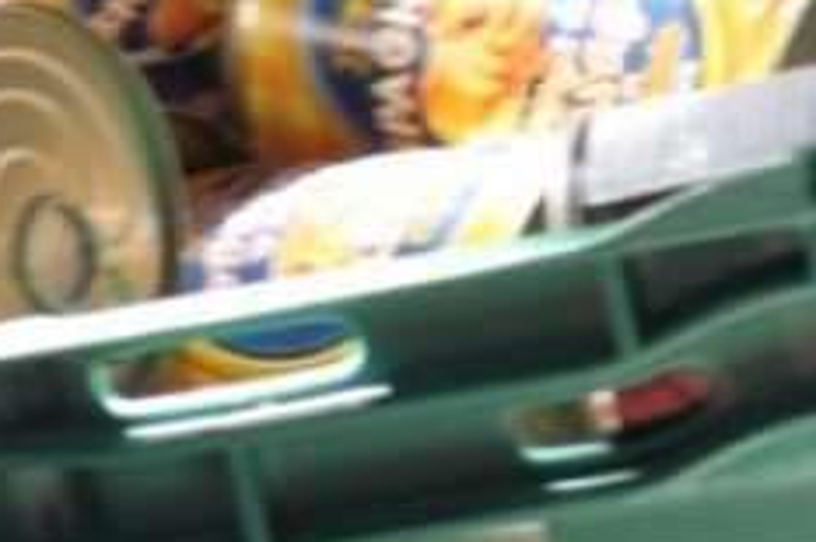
The depth at pixel (190, 449) is 84.4 centimeters.
The depth at the blue and yellow label at pixel (495, 22) is 96.1 centimeters.
The depth at pixel (460, 12) is 96.5 centimeters.
The depth at pixel (639, 382) is 83.7 centimeters.
The depth at pixel (450, 340) is 83.6 centimeters.
A straight line from pixel (639, 382) to the blue and yellow label at pixel (495, 22) would be 13.6 centimeters long.
The vector from pixel (450, 340) to pixel (460, 12) has a length of 13.6 centimeters.
